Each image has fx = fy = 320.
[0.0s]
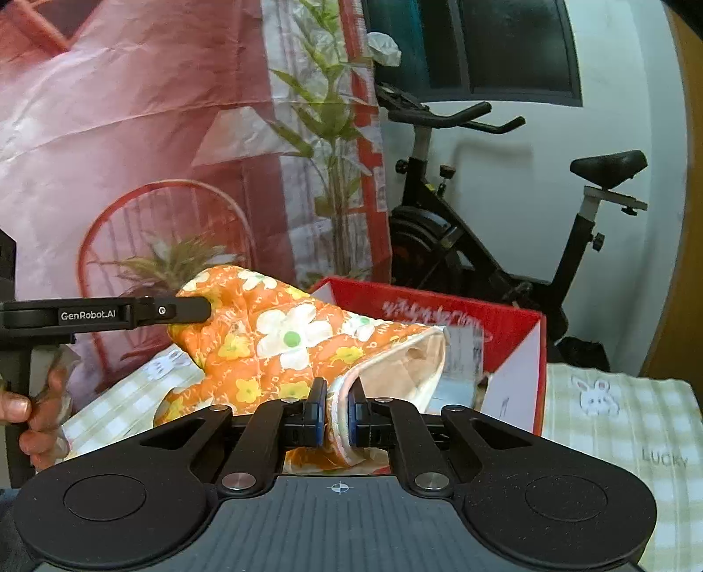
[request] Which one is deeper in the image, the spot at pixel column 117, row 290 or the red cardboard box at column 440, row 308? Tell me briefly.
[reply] Farther: the spot at pixel column 117, row 290
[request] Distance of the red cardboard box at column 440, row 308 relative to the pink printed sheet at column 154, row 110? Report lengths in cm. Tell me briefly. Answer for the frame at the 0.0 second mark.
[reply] Estimated: 63.1 centimeters.
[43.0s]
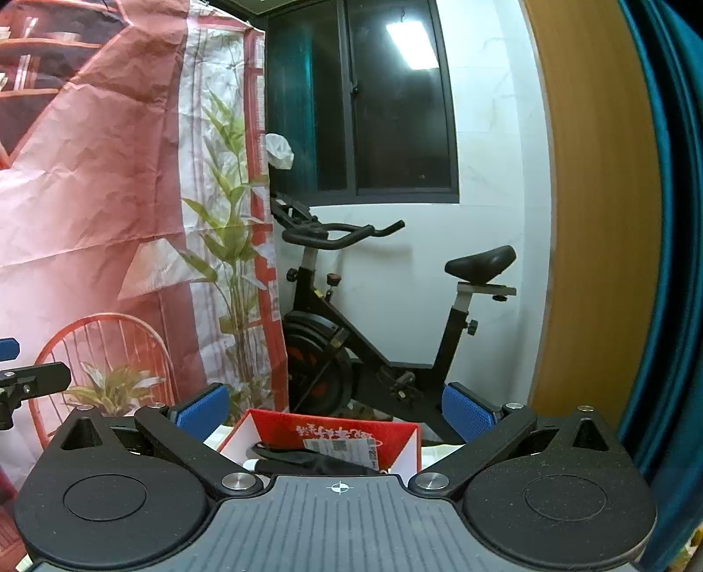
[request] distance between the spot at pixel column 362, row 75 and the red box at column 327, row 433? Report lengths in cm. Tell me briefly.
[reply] Approximately 161.5 centimeters.
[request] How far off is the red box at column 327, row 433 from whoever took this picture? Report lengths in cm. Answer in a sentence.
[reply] It's about 54.7 centimeters away.
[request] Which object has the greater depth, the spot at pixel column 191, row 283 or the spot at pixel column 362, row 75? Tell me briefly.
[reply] The spot at pixel column 362, row 75, by depth.
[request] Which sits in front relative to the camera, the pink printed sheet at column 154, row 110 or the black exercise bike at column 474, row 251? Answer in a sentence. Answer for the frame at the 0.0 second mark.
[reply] The closer one is the pink printed sheet.
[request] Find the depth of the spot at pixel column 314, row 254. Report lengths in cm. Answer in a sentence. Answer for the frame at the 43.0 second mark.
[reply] It's about 123.5 centimeters away.
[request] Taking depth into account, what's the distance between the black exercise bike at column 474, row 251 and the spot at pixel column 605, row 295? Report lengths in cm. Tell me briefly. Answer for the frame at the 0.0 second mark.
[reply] Straight line: 58.7 centimeters.
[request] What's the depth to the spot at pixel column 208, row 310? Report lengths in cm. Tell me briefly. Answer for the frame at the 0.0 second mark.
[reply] Depth: 20.9 centimeters.
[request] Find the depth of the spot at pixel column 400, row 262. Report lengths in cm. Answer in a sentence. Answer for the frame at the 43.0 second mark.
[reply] The depth is 139.3 centimeters.
